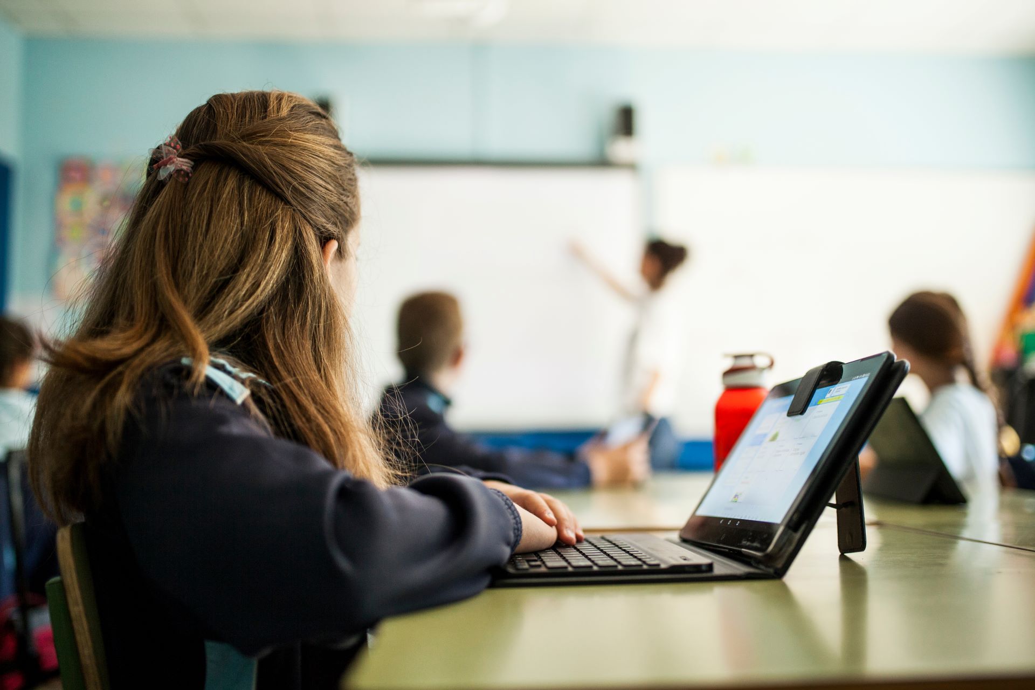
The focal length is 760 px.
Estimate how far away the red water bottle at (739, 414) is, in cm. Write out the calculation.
Edges: (740, 353), (717, 471)
Physical span: about 16.9 cm
Span in the image = sqrt((740 - 717)^2 + (471 - 353)^2) = 120 px
Distance = focal length * physical span / span in the image = 760 * 16.9 / 120 = 107.0 cm
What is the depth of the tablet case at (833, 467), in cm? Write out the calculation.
Edges: (904, 361), (776, 576)
Physical span: about 21.3 cm
Span in the image = sqrt((904 - 776)^2 + (576 - 361)^2) = 250 px
Distance = focal length * physical span / span in the image = 760 * 21.3 / 250 = 64.8 cm
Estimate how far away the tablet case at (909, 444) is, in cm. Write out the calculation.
Edges: (893, 398), (957, 504)
Physical span: about 21.4 cm
Span in the image = sqrt((957 - 893)^2 + (504 - 398)^2) = 124 px
Distance = focal length * physical span / span in the image = 760 * 21.4 / 124 = 131.2 cm
